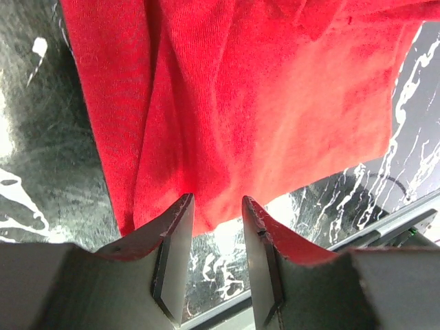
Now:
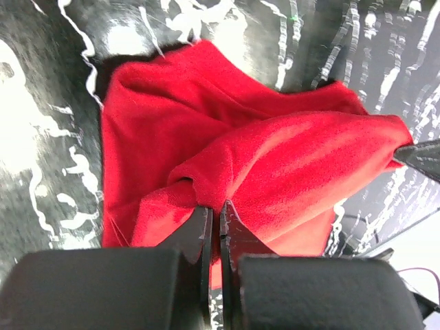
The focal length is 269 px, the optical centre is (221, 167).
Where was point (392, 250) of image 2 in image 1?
[434, 211]
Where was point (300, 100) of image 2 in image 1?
out of view
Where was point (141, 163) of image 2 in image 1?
out of view
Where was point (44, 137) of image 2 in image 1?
out of view
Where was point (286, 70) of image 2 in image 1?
out of view
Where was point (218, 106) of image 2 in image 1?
out of view
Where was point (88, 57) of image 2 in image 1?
out of view
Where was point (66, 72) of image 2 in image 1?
out of view
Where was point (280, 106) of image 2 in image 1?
out of view
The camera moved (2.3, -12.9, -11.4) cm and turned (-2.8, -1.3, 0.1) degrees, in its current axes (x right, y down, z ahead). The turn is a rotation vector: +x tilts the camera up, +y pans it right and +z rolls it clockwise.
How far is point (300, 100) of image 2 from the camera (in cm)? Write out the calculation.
Same point in image 1: out of view, so can't triangulate
Depth ≈ 22.2 cm
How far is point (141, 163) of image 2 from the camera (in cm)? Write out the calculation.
Same point in image 1: out of view, so can't triangulate
Depth ≈ 17.9 cm
